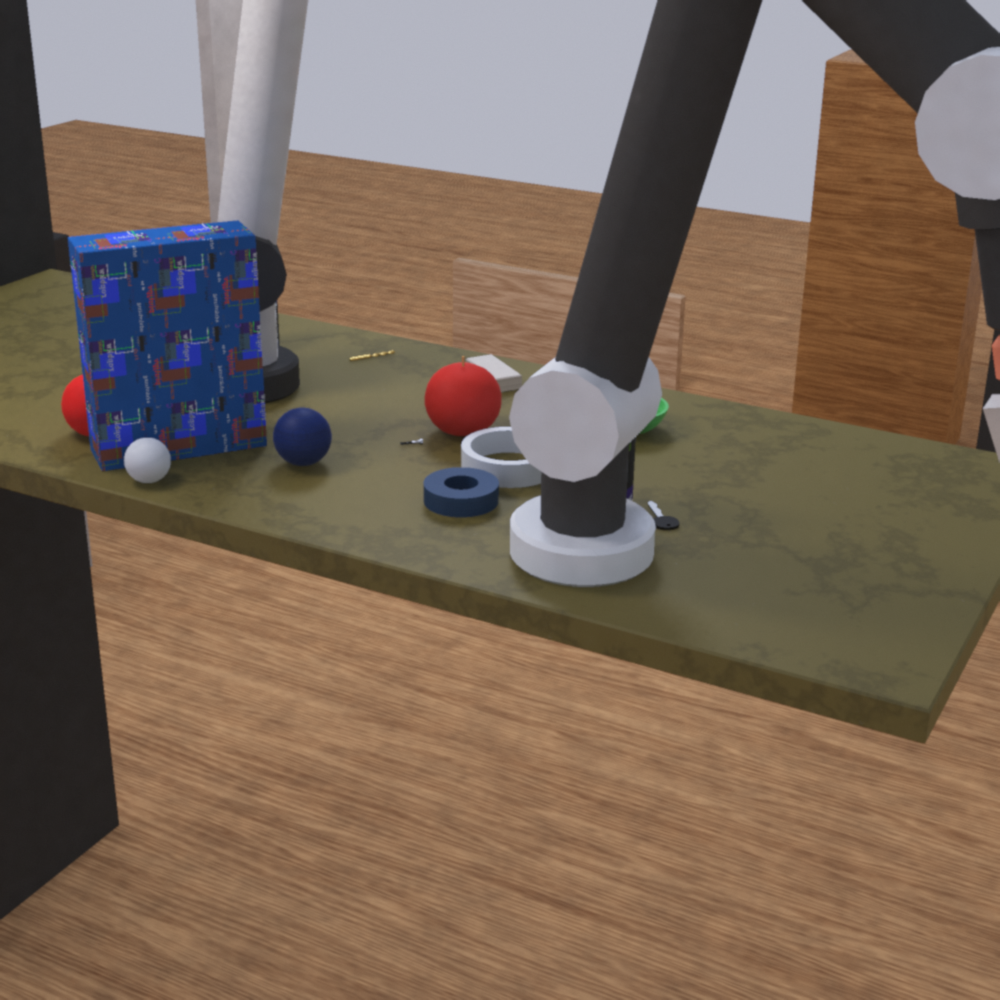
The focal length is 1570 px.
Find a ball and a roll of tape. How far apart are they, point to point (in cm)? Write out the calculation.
Ball: pixel (302, 436), depth ≈ 148.9 cm
Roll of tape: pixel (461, 492), depth ≈ 142.8 cm
Offset across the image ≈ 16.2 cm
Depth offset = 148.9 - 142.8 = 6.1 cm
Total distance = √(offset across the image² + depth offset²) = √(16.2² + 6.1²) = 17.3 cm
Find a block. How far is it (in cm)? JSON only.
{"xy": [499, 371], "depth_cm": 171.9}
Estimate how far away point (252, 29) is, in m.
1.535
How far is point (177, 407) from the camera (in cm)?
151.2
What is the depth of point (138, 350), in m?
1.473
